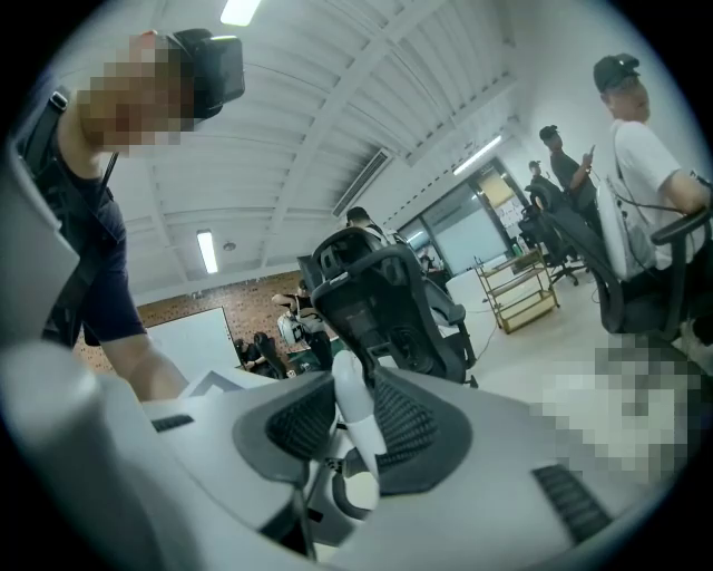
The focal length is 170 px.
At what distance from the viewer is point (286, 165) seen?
6.192 ft

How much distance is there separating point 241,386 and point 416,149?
3.538 metres

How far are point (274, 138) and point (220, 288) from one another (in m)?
3.062

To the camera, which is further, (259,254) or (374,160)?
(259,254)

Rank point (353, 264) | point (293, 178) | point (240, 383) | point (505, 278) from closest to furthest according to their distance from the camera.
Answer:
point (240, 383), point (353, 264), point (293, 178), point (505, 278)

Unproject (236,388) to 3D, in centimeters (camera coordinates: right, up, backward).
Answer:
(-8.2, -7.4, -9.1)

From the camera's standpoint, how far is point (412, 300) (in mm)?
590

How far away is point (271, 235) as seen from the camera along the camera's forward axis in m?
2.848

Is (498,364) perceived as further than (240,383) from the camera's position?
Yes

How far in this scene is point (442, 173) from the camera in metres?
3.465

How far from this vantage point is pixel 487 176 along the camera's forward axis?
307.3 cm

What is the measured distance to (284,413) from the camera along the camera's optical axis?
6.0 cm

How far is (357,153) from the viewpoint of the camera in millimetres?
2176

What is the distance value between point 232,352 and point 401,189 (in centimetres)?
453.2

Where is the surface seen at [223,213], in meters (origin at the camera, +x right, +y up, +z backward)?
(-1.949, 1.013, -2.009)

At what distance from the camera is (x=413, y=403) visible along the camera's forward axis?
0.222 feet

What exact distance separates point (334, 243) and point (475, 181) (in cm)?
473.0

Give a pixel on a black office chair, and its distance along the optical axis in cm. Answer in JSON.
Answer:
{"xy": [383, 294], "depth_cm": 63.1}

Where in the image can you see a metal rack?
(518, 292)
